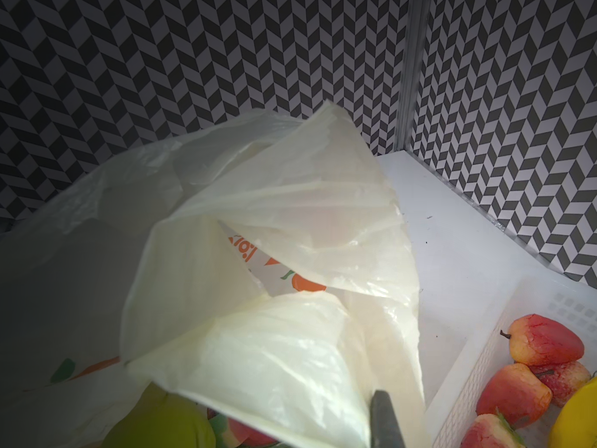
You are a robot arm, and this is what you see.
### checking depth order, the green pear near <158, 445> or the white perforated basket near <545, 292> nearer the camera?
the green pear

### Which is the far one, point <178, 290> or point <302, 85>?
point <302, 85>

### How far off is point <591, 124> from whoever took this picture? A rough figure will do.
34 cm

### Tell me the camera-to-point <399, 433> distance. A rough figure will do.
6 cm

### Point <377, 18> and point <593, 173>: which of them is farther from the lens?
point <377, 18>

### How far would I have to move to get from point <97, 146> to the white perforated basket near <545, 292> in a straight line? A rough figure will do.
72 cm

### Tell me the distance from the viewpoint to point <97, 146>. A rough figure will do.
61 cm

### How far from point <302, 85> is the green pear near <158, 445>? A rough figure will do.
61 cm

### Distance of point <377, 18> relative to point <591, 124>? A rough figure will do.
44 cm

